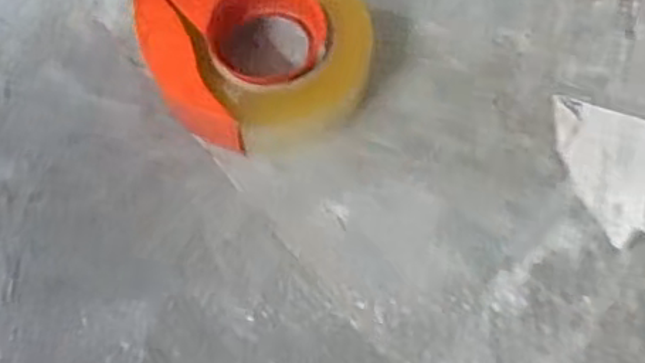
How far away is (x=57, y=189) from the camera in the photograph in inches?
21.56

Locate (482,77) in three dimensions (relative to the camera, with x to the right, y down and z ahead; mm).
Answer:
(117, -76, 567)

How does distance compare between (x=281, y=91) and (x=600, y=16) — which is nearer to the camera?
(x=281, y=91)

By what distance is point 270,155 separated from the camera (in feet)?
1.784

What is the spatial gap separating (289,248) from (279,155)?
6.6 cm

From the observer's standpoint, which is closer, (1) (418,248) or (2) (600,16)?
(1) (418,248)

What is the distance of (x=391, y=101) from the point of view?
559 mm

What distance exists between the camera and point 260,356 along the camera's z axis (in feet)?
1.654

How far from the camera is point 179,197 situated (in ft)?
1.787

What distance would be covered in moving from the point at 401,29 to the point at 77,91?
0.241 m

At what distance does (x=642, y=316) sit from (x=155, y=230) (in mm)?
326

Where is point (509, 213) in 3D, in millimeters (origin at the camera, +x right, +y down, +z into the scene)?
(128, 22, 535)

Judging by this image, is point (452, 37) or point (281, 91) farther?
point (452, 37)

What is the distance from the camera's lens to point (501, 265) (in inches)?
20.54

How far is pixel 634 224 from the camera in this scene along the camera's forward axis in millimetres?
532

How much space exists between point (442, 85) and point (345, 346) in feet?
0.648

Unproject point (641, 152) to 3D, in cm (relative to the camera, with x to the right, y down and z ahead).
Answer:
(22.5, -2.1, 54.7)

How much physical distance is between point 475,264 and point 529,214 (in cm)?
5.2

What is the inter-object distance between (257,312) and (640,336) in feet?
0.805

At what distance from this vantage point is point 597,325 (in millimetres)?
506

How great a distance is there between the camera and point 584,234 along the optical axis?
0.528 m
